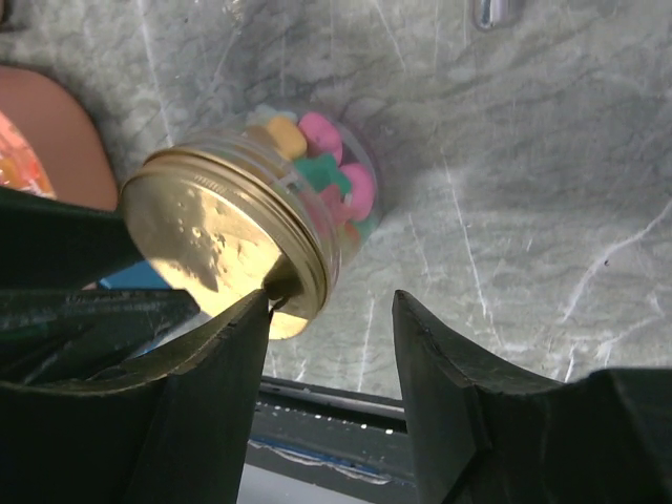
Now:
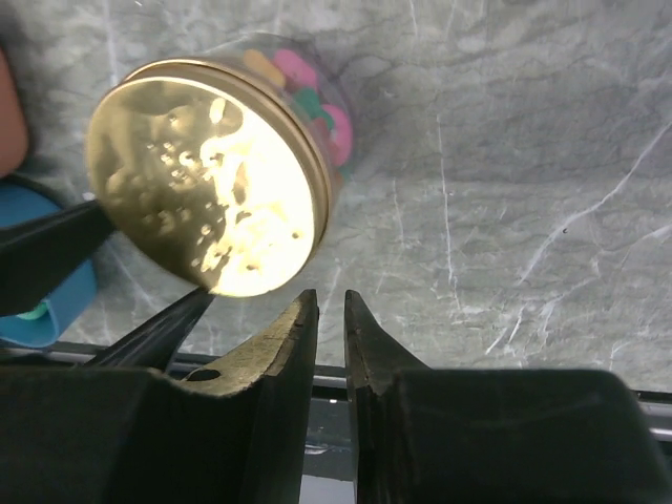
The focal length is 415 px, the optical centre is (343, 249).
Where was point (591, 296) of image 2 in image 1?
[657, 338]
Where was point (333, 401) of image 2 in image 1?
[389, 432]
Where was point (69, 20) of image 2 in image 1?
[134, 96]
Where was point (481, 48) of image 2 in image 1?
[472, 77]
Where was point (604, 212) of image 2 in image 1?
[652, 241]
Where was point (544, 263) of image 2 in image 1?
[588, 298]
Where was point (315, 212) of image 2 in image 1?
moved
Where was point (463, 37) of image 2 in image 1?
[452, 68]
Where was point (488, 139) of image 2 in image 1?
[498, 167]
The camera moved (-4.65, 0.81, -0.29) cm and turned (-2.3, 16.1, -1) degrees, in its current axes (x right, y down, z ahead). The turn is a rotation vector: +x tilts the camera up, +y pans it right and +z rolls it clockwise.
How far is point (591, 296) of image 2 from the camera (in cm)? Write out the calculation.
Match in image 1: (657, 338)
Lens distortion: small
Without the rotation = (657, 338) rotated by (2.3, -16.1, 1) degrees = (500, 313)
Parallax in x = 500 - 591 = -91 px
Pixels from centre = 500 - 343 = 157 px
Depth = (focal length × move right - pixels from centre × move ahead) / parallax = (415 × (-4.65) - 157 × (-0.29)) / (-91) = (-1929.75 - (-45.53)) / (-91) = -1884.22 / (-91) = 20.7 cm
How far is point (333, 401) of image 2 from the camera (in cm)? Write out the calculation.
Match in image 1: (389, 432)
Lens distortion: small
Without the rotation = (389, 432) rotated by (2.3, -16.1, 1) degrees = (269, 414)
Parallax in x = 269 - 333 = -64 px
Pixels from centre = 269 - 343 = -74 px
Depth = (focal length × move right - pixels from centre × move ahead) / parallax = (415 × (-4.65) - (-74) × (-0.29)) / (-64) = (-1929.75 - 21.46) / (-64) = -1951.21 / (-64) = 30.5 cm
